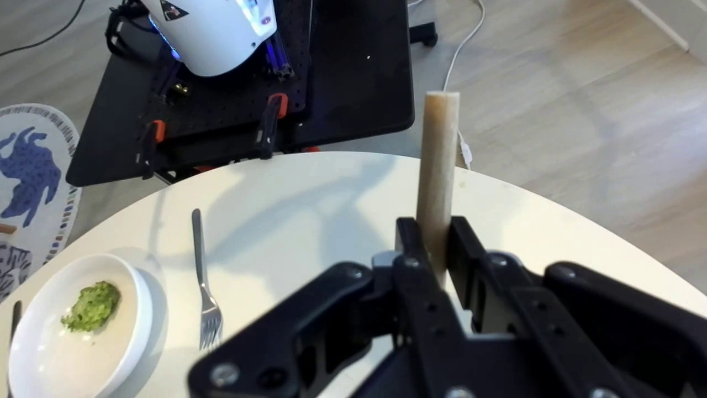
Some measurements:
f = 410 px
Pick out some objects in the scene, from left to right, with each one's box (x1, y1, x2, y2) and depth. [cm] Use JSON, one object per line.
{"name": "round patterned rug", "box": [0, 104, 81, 301], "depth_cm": 208.9}
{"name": "white bowl", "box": [9, 254, 152, 398], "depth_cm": 48.8}
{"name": "green mashed food", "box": [61, 281, 120, 332], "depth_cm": 48.6}
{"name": "black table", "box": [66, 0, 414, 186], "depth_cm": 58.4}
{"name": "orange black clamp", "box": [136, 120, 166, 180], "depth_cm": 63.7}
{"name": "silver fork", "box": [192, 208, 223, 350], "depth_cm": 46.9}
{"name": "orange black clamp", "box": [255, 93, 288, 159], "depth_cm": 58.0}
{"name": "white cable", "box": [410, 0, 486, 170], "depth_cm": 135.5}

